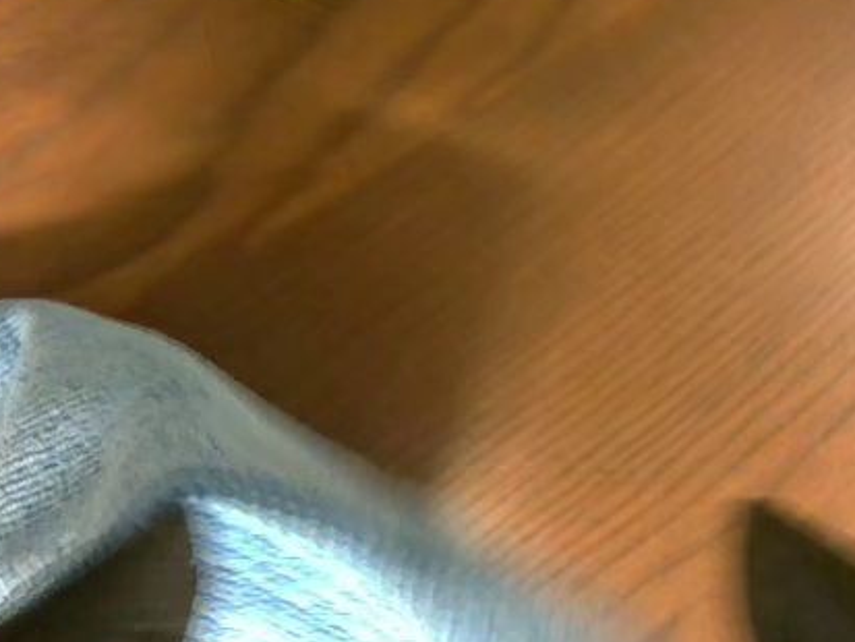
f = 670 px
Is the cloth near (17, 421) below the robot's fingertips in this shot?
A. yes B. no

B

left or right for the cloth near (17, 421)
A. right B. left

B

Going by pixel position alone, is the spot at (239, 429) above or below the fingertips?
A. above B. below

A

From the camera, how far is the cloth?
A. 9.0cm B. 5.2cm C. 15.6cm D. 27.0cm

C

